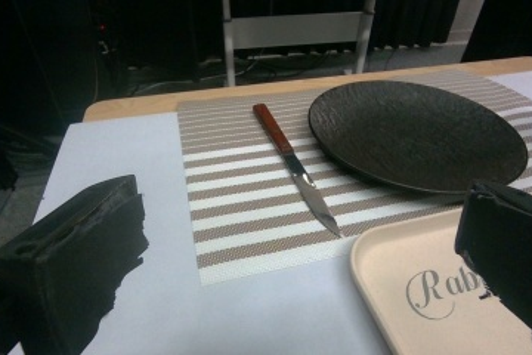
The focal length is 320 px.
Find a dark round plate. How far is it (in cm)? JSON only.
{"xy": [402, 130], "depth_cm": 34.5}
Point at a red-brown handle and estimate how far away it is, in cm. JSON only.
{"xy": [260, 110], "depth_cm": 37.4}
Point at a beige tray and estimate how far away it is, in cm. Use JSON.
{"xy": [405, 258], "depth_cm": 22.5}
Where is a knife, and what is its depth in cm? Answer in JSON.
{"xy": [302, 179], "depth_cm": 28.8}
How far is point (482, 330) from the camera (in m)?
0.187
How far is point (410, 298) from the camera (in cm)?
20.2
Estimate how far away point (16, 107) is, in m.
1.124
